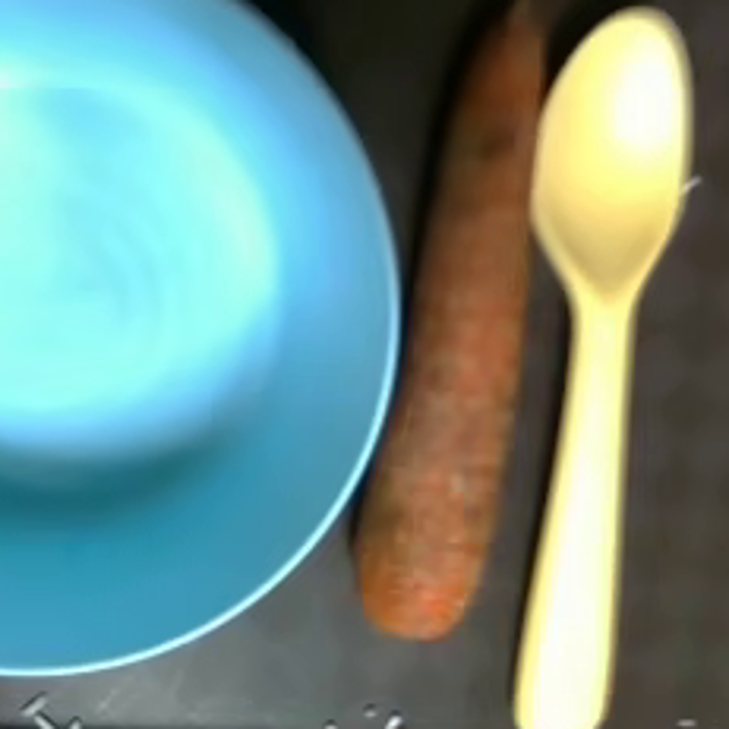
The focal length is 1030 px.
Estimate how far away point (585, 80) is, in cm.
19.9
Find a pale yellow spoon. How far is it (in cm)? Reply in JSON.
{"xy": [591, 361], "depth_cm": 21.2}
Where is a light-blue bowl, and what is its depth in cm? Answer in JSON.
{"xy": [23, 298], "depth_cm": 20.6}
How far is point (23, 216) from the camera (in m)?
0.202
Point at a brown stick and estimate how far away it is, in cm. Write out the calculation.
Location: (449, 329)
Edges: (402, 634), (538, 11)
Size in pixels = sqrt((538 - 402)**2 + (634 - 11)**2) = 638 px
True size ~ 12.5 cm
Depth = focal length * true size / size in pixels = 1030 * 12.5 / 638 = 20.2 cm
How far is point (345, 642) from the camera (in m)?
0.233
